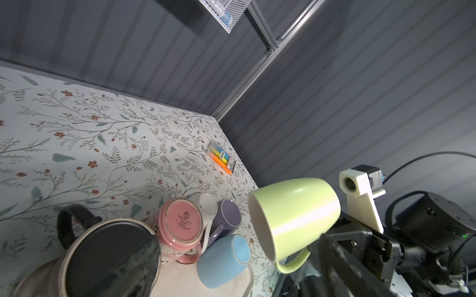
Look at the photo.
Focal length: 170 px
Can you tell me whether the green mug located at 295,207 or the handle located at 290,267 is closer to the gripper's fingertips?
green mug
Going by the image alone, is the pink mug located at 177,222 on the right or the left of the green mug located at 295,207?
left
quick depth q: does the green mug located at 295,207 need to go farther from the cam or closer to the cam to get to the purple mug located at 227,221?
farther
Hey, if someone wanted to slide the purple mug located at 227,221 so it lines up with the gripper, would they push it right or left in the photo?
right
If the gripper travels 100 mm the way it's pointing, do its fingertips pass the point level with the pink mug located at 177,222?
Nope.
